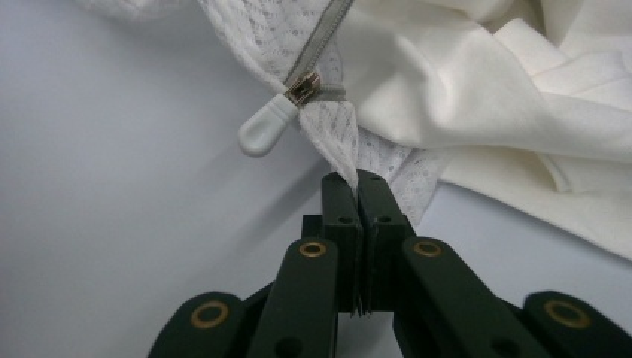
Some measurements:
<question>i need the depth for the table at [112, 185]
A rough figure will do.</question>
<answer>12 cm.</answer>
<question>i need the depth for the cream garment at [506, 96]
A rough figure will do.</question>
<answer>11 cm.</answer>
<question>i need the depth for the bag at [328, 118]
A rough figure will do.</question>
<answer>10 cm.</answer>
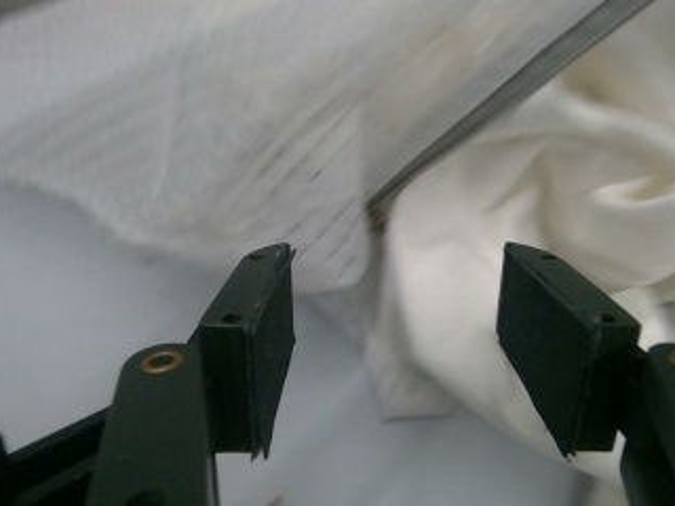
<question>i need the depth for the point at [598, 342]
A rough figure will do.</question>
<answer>6 cm.</answer>
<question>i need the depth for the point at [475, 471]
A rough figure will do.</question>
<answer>14 cm.</answer>
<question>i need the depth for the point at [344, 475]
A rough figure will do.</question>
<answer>14 cm.</answer>
